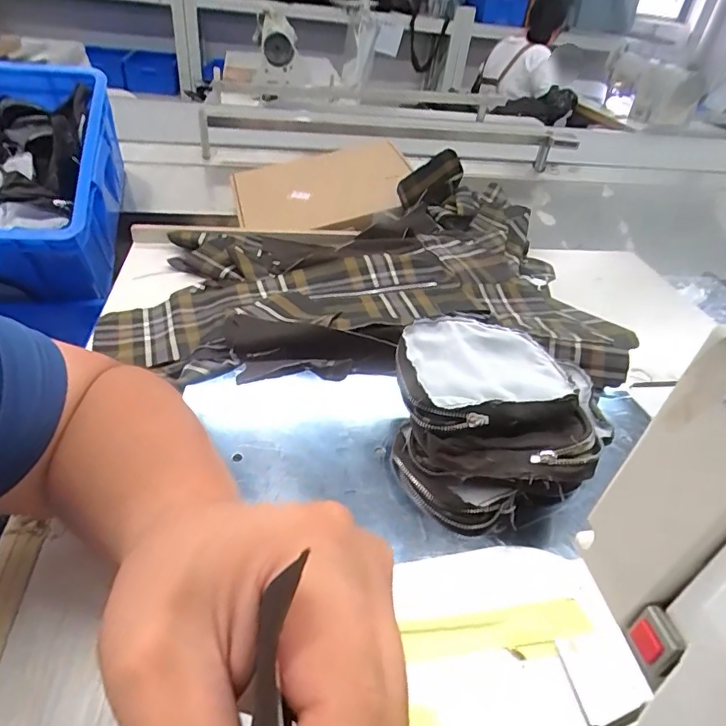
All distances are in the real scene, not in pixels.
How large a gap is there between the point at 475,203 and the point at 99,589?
708 mm

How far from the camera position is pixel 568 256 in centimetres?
82.6

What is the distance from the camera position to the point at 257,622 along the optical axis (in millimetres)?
136

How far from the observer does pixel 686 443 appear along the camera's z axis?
0.572ft

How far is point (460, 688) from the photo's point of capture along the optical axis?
0.987 ft

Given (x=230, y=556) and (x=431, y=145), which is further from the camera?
(x=431, y=145)

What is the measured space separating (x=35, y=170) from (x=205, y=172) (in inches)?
13.28

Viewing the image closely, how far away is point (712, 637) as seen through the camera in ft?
0.506

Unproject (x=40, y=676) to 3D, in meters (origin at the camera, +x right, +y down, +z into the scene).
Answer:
(-0.197, 0.191, 0.312)

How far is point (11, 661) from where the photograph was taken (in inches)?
12.40

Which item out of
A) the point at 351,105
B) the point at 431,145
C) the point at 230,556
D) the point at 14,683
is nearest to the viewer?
the point at 230,556

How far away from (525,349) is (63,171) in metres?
0.772

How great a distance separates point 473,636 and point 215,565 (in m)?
0.244

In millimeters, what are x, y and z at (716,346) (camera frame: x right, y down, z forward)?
(112, -5, 162)

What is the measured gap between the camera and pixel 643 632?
0.196 metres

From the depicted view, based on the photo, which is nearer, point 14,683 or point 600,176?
point 14,683

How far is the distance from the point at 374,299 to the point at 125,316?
29.0 centimetres

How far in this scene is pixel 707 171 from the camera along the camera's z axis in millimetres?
1245

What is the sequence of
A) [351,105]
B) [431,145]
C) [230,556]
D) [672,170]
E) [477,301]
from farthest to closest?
[351,105]
[672,170]
[431,145]
[477,301]
[230,556]

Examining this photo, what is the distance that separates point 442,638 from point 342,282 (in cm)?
42.1

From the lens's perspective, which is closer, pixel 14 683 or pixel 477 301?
pixel 14 683

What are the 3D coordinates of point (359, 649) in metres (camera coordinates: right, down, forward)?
(-0.001, 0.067, 0.120)

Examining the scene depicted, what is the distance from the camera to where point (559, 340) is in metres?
0.550
